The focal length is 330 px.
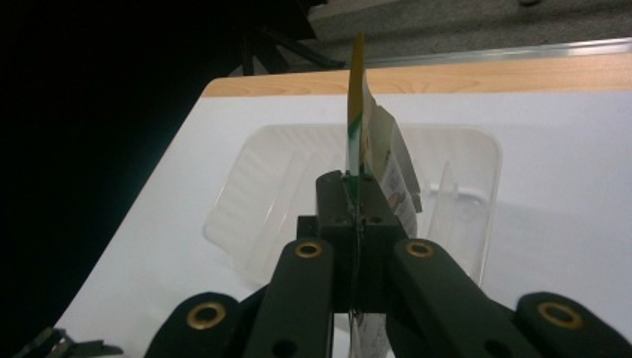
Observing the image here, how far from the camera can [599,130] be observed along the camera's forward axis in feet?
0.87

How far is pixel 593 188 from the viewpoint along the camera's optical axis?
24.9cm

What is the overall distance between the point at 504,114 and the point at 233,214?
28.4 centimetres

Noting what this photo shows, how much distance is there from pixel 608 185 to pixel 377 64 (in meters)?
1.27

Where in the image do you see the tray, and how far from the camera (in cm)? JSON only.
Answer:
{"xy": [283, 185], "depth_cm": 35.3}

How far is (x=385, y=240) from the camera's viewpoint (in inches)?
3.10

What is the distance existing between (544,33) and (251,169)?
1.24 meters

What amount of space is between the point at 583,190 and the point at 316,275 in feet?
0.92

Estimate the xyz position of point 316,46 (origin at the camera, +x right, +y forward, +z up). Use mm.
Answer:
(6, 1682, 684)

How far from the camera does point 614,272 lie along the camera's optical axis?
0.22m

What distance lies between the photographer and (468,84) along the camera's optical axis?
0.37m

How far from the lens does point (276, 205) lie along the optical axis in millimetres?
348

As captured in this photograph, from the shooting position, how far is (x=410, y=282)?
6.2cm

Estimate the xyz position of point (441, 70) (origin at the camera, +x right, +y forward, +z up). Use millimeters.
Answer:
(158, 402, 134)

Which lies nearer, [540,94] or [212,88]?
[540,94]

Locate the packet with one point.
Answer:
[362, 142]

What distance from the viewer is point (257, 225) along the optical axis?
339 mm

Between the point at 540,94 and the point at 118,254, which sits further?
the point at 118,254

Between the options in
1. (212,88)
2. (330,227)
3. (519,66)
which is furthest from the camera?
(212,88)
